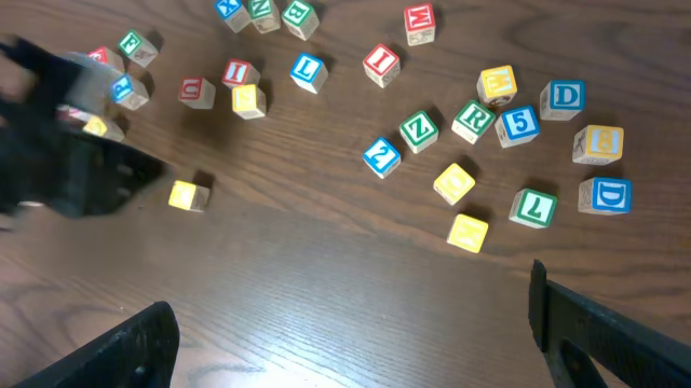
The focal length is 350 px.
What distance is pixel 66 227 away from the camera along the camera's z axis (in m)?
0.478

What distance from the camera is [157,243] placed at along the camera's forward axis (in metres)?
0.444

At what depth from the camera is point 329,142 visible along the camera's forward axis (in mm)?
415

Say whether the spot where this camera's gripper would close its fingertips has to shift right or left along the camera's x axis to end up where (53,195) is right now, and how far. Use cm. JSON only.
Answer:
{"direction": "left", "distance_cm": 23.6}

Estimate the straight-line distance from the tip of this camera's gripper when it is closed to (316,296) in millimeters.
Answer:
309

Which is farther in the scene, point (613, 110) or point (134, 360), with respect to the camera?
point (613, 110)

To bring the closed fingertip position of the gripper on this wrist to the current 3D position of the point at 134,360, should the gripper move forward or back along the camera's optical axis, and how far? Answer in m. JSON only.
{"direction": "back", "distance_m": 0.018}

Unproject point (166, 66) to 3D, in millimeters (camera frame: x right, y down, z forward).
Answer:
(-242, -175, 481)

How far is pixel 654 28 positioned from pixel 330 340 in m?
0.473

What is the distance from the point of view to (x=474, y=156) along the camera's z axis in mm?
378

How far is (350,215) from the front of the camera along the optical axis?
1.304 ft

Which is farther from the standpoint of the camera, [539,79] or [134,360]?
[539,79]

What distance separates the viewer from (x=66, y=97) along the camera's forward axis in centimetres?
27.5

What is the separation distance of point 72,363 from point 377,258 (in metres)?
0.334

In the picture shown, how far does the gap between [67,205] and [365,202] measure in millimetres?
274

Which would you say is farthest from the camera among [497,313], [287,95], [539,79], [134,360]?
[287,95]

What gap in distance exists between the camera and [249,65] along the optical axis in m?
0.419

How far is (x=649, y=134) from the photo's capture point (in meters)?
0.347

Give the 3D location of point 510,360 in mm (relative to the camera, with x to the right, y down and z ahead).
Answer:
(166, 166, 343)

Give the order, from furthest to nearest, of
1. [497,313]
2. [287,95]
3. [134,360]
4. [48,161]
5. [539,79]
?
1. [287,95]
2. [539,79]
3. [497,313]
4. [48,161]
5. [134,360]

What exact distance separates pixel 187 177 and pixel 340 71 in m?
0.236

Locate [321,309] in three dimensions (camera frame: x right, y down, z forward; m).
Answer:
(-0.023, 0.131, 0.388)

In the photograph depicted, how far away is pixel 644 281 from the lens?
1.082 ft

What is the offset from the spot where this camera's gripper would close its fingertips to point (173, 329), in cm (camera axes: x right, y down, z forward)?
(-4.6, 0.3, 0.1)

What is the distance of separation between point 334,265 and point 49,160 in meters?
0.275

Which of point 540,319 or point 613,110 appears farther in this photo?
point 613,110

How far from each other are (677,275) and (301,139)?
1.317 feet
